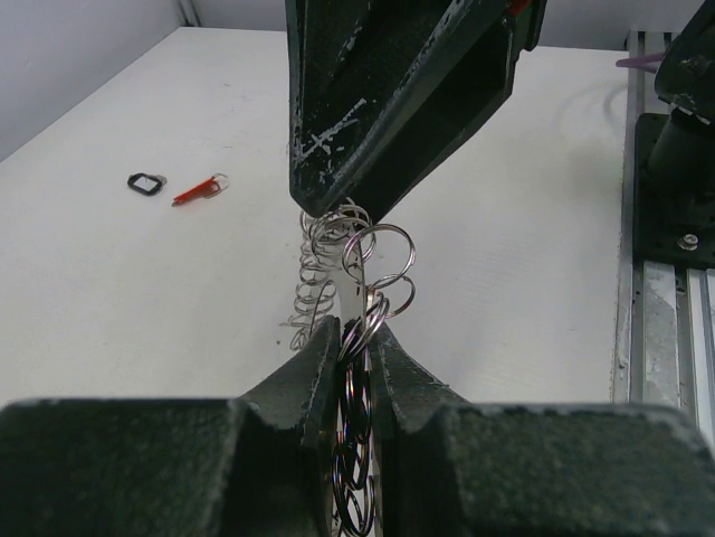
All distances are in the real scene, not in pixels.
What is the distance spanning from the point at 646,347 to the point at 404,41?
29.2 centimetres

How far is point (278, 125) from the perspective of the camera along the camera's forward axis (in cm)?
52.0

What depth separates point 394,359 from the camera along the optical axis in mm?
104

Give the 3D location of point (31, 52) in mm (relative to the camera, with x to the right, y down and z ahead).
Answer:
(-422, -285, 561)

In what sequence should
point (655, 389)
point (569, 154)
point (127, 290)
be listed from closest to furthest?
1. point (655, 389)
2. point (127, 290)
3. point (569, 154)

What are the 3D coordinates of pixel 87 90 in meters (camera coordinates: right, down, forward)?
(-0.397, -0.268, 0.636)

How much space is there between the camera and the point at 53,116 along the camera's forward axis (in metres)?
0.597

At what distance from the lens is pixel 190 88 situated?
0.603 metres

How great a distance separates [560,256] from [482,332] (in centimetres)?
10.0

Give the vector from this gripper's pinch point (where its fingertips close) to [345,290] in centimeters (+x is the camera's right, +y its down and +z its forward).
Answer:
(-0.4, -1.2, 0.6)

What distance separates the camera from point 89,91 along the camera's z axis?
25.21 inches

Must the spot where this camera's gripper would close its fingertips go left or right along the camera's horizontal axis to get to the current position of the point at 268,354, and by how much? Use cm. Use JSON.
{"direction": "left", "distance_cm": 6.7}

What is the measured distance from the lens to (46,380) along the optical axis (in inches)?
13.23

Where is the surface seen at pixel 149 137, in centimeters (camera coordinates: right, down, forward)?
(-25.8, -16.8, 53.7)

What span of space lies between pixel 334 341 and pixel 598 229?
1.094ft

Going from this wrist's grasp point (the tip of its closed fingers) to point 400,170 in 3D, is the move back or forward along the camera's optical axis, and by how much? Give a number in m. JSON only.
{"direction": "forward", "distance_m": 0.018}

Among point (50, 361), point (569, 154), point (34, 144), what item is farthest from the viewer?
point (34, 144)

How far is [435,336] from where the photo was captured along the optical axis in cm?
32.5

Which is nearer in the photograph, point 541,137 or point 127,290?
point 127,290

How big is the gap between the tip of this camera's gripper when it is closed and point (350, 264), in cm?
2.3

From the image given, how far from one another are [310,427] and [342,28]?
105 millimetres

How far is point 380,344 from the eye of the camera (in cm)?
11.6

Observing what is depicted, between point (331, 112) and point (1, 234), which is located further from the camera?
point (1, 234)

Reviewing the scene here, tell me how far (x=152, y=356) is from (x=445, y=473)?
346mm

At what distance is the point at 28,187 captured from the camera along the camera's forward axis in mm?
498

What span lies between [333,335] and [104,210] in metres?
0.431

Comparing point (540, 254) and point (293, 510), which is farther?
point (540, 254)
